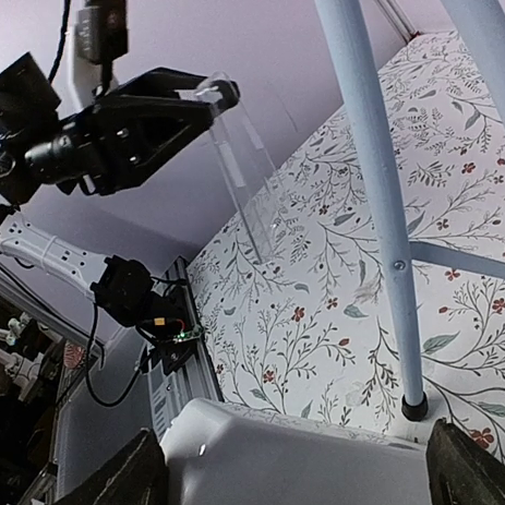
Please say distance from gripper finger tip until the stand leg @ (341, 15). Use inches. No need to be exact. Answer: 5 in, roughly.
